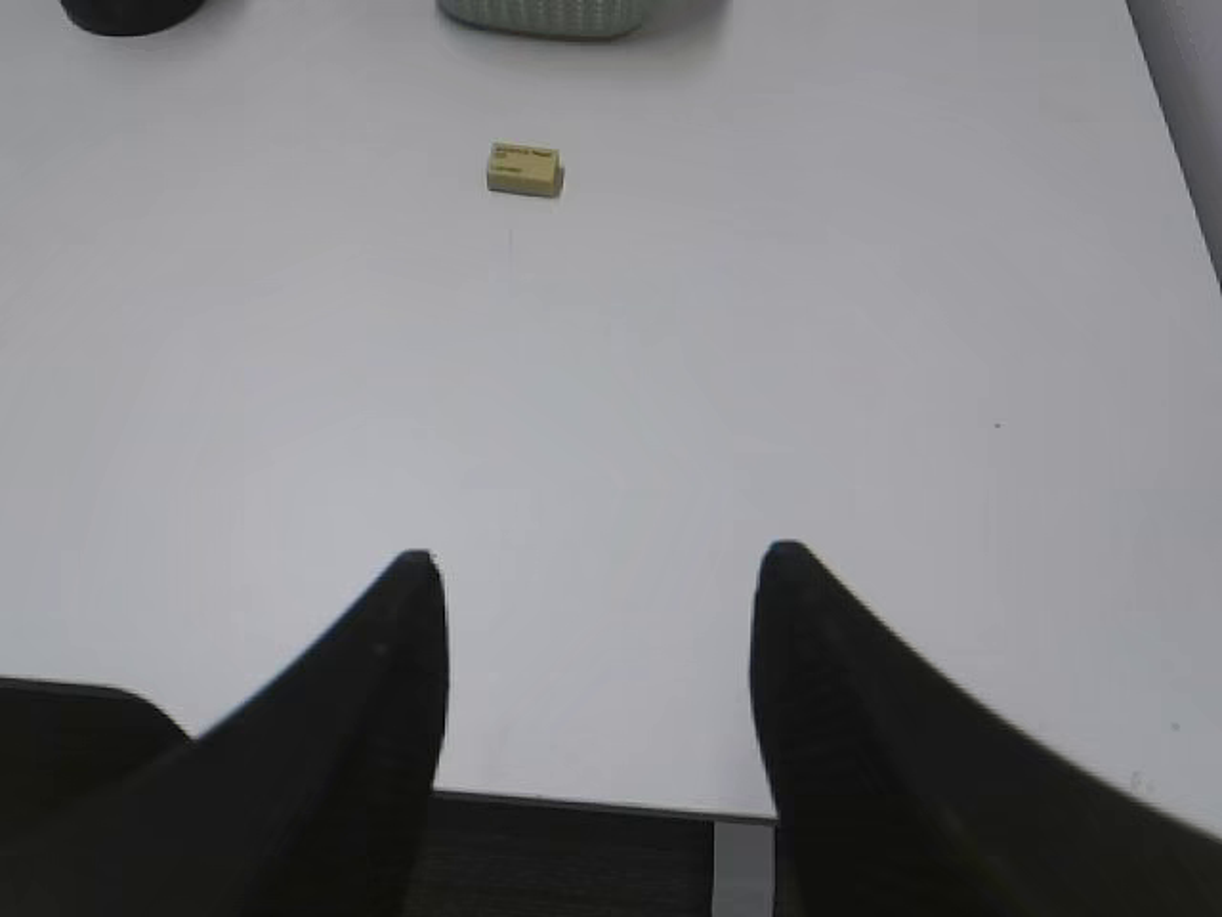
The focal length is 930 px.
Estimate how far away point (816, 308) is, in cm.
41.0
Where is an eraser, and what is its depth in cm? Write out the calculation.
Pixel: (520, 170)
Endpoints: (489, 165), (561, 174)
Size in pixels = sqrt((561 - 489)^2 + (174 - 165)^2) = 73 px
Physical size ≈ 3.4 cm
Depth = focal length * physical size / size in pixels = 930 * 3.4 / 73 = 43.3 cm
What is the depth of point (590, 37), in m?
0.495
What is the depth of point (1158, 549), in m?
0.356
